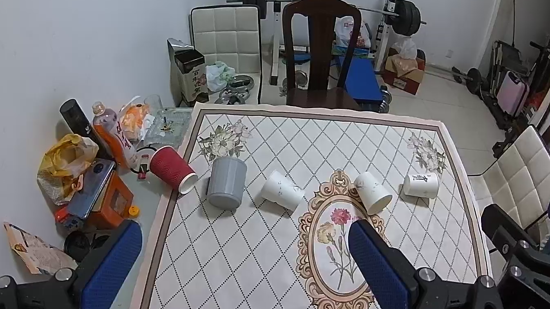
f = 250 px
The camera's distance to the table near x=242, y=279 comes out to 47.5 cm.
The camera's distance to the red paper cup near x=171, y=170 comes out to 58.7 cm.
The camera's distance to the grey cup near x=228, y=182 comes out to 54.6 cm.
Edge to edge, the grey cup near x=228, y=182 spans 8.2 cm.
